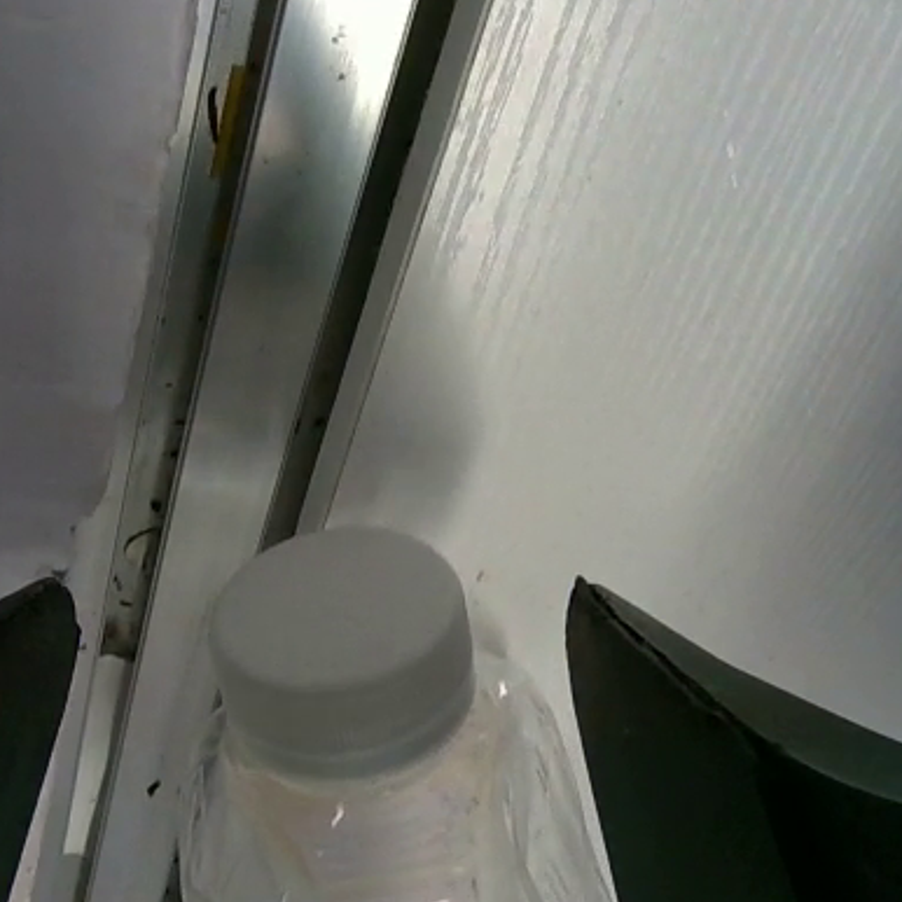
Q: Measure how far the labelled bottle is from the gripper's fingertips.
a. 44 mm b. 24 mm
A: a
